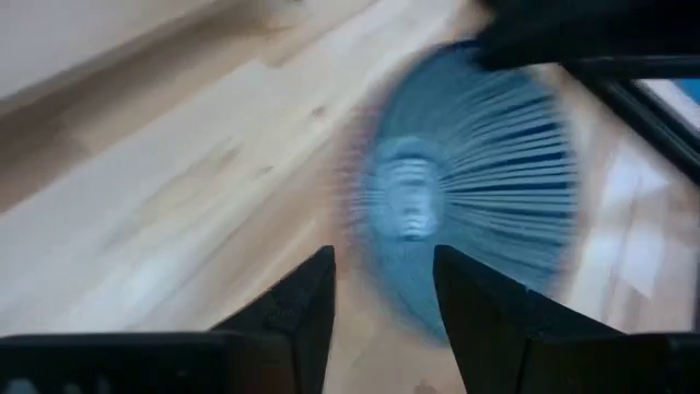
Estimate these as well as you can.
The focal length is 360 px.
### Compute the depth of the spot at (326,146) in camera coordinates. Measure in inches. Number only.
11.7

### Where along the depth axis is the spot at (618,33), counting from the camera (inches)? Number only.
4.5

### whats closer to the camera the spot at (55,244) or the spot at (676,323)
spot at (55,244)

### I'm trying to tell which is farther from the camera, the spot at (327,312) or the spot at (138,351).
spot at (327,312)

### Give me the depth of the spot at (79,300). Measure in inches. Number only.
7.7

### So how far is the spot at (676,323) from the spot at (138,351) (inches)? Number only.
19.9

